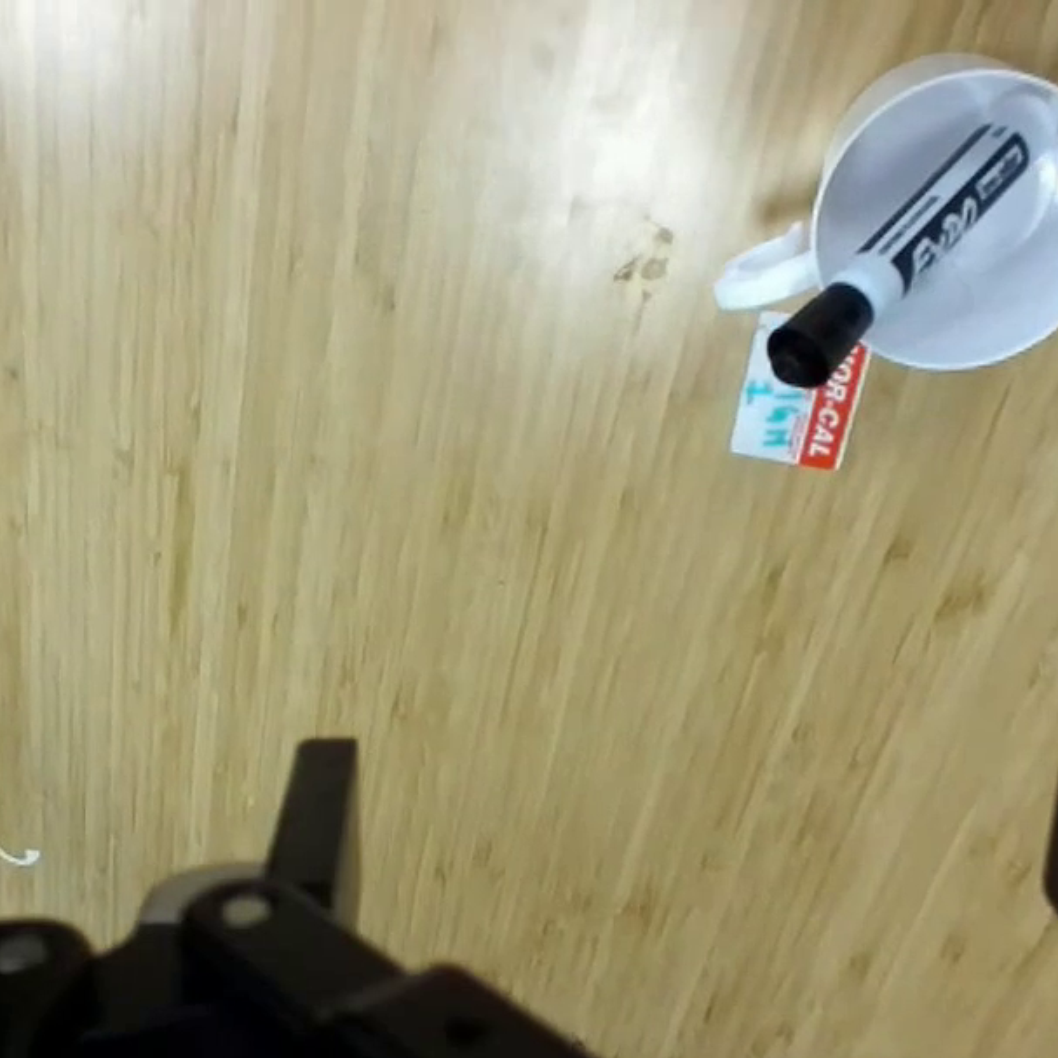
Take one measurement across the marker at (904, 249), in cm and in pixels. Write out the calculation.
True size ≈ 9.4 cm
Edges: (779, 378), (1042, 107)
Size in pixels = √((1042 - 779)² + (378 - 107)²) = 378 px
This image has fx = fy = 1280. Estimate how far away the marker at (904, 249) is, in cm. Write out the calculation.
Distance = focal length · true size / size in pixels = 1280 · 9.4 / 378 = 31.8 cm
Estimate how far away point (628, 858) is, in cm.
54.5
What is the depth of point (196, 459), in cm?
49.7
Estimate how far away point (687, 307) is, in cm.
42.5
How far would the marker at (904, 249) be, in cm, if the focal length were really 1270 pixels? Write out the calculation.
Distance = focal length · true size / size in pixels = 1270 · 9.4 / 378 = 31.6 cm
